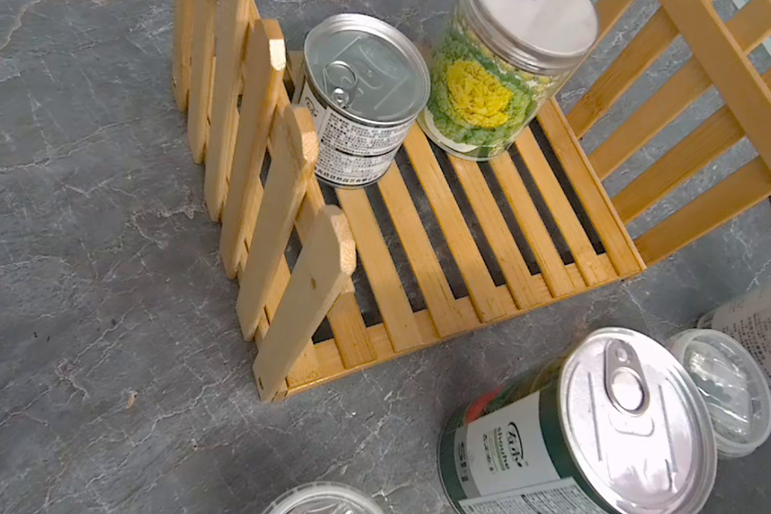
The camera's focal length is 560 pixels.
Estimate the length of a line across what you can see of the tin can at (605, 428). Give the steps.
Actual size ≈ 13.1 cm
Edges: (440, 439), (710, 422)
Size in pixels = √((710 - 440)² + (439 - 422)²) = 271 px
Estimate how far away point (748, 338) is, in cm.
37.4
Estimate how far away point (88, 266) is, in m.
0.305
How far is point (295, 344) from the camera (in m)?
0.225
